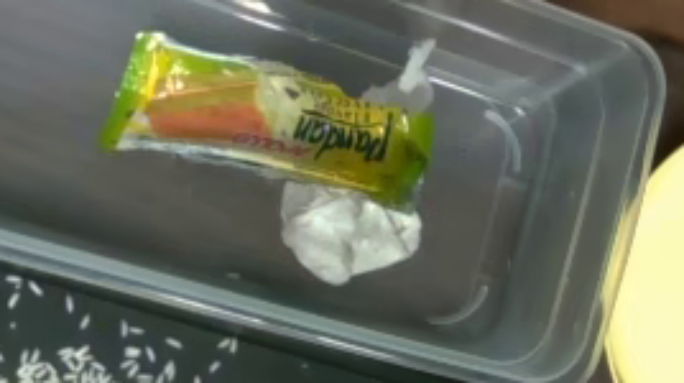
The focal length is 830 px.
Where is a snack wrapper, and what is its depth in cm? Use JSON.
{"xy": [210, 108], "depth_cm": 33.8}
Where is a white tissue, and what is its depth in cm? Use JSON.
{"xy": [348, 236], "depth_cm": 34.2}
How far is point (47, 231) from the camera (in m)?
0.356
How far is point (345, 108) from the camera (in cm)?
33.4
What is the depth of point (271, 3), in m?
0.370
